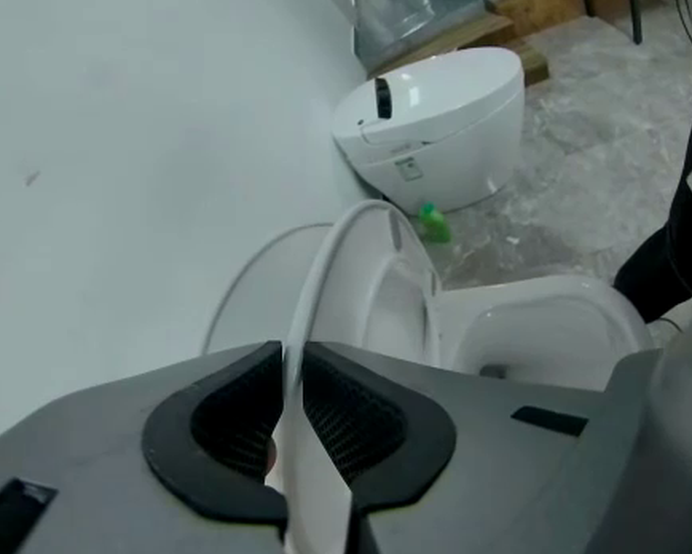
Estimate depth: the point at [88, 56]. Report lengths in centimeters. 13.8 cm
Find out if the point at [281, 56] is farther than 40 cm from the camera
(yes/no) yes
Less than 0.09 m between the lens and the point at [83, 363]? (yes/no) no
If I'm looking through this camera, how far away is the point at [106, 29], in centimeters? 14.4 cm
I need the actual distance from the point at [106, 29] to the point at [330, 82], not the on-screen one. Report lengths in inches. 36.6 in
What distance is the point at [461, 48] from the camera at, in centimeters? 97.0 cm
